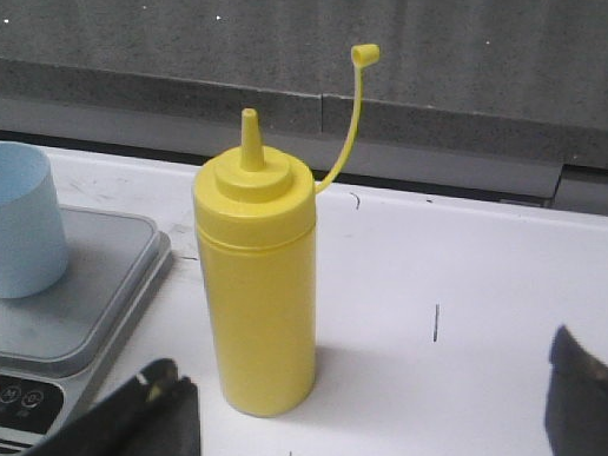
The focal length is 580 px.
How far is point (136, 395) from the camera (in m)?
0.083
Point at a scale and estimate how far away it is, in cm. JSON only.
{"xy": [52, 342], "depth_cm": 36.3}
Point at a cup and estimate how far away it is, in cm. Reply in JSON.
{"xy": [24, 232], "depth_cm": 35.1}
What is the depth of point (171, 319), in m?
0.428
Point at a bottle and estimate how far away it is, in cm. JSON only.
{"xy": [255, 192], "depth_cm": 27.2}
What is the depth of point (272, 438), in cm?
36.1
